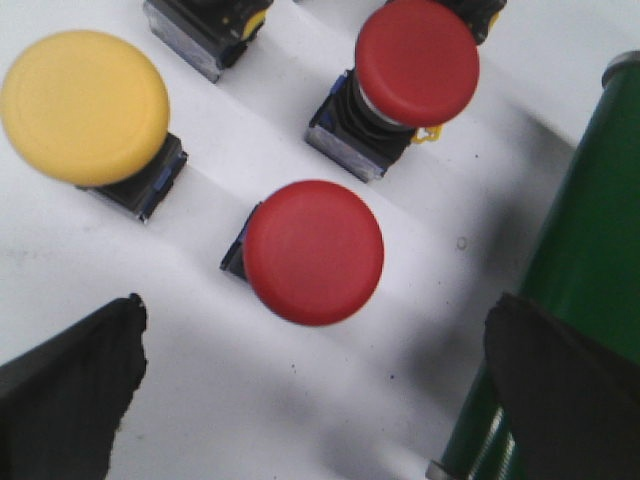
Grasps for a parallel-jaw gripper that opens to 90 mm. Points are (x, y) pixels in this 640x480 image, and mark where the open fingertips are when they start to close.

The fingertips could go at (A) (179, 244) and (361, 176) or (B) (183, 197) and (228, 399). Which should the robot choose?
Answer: A

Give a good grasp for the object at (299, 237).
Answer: [[271, 164], [321, 352]]

